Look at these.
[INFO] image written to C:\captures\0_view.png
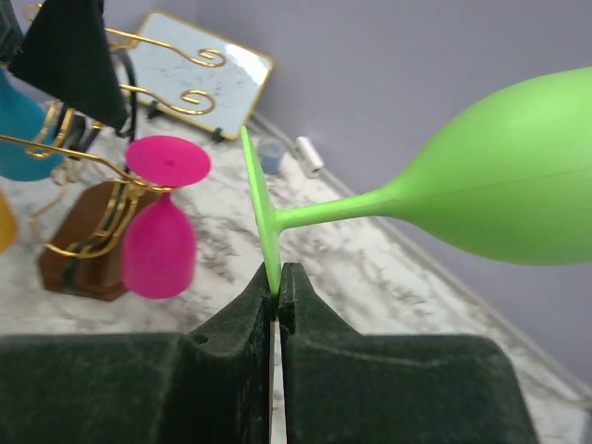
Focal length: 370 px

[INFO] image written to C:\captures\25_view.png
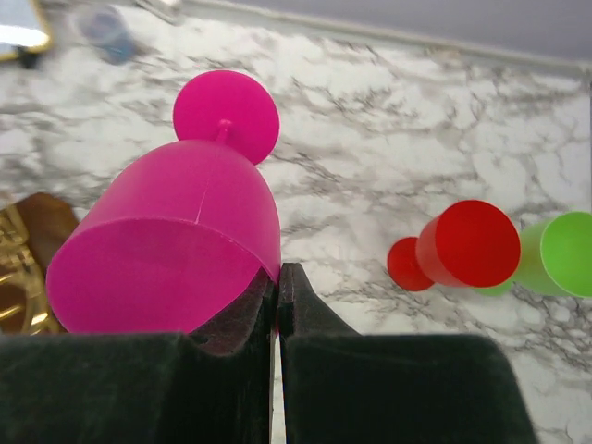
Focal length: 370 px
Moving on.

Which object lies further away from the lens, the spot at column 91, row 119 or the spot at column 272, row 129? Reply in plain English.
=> Of the spot at column 91, row 119 and the spot at column 272, row 129, the one sitting further away is the spot at column 91, row 119.
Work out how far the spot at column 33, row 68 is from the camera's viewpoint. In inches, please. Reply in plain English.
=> The distance between the lens and the spot at column 33, row 68 is 20.9 inches.
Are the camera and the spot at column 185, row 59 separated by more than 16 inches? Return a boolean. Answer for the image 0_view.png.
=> True
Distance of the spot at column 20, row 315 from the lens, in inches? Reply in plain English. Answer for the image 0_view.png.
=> Along the camera's viewing axis, the spot at column 20, row 315 is 18.1 inches out.
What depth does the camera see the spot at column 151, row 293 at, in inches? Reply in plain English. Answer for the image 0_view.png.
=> The camera sees the spot at column 151, row 293 at a depth of 15.7 inches.
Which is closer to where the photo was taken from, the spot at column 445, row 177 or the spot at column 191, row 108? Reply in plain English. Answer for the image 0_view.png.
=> Of the spot at column 445, row 177 and the spot at column 191, row 108, the camera is closer to the spot at column 445, row 177.
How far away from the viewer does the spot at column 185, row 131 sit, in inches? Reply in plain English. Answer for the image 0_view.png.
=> The spot at column 185, row 131 is at a depth of 30.5 inches.
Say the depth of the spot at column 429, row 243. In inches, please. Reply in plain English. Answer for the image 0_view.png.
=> The spot at column 429, row 243 appears at a camera distance of 29.1 inches.
